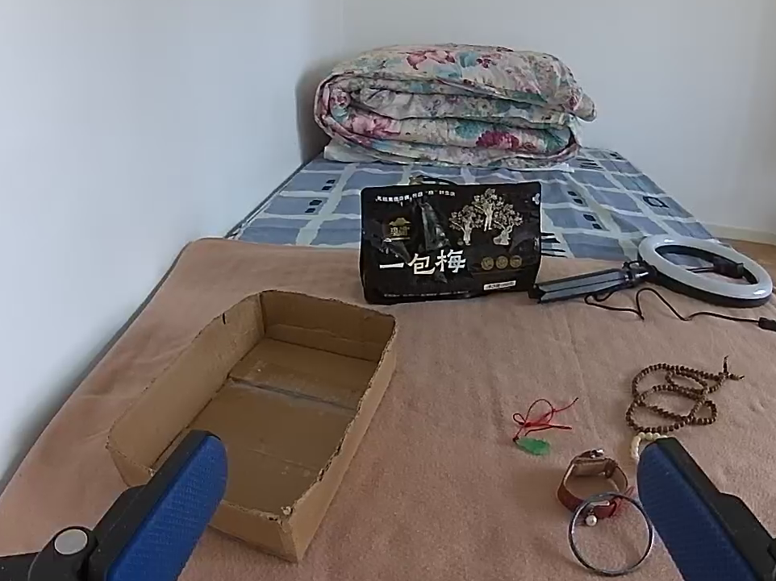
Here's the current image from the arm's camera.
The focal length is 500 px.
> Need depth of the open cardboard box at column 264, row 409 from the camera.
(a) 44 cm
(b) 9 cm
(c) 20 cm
(a)
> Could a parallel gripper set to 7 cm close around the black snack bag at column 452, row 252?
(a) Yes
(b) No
(b)
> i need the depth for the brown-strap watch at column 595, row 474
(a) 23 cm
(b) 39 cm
(b)
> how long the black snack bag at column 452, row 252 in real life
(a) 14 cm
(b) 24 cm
(b)
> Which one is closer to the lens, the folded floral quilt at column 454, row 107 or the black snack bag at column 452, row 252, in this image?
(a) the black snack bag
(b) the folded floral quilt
(a)
